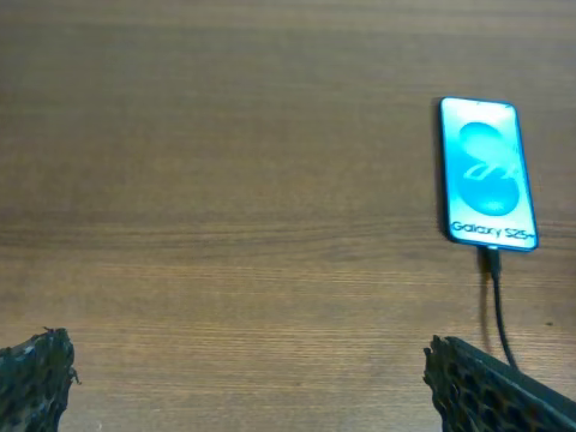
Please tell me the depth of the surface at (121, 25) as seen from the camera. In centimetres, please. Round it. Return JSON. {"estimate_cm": 42}
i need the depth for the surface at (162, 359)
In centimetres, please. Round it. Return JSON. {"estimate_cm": 28}
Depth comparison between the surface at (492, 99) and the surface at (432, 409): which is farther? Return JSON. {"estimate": "surface at (492, 99)"}
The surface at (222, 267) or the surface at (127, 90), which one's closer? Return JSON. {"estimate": "surface at (222, 267)"}
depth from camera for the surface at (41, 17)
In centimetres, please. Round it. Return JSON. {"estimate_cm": 42}
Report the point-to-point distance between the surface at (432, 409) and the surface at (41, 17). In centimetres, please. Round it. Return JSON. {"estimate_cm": 55}
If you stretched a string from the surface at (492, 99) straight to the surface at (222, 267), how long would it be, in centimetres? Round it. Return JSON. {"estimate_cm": 33}
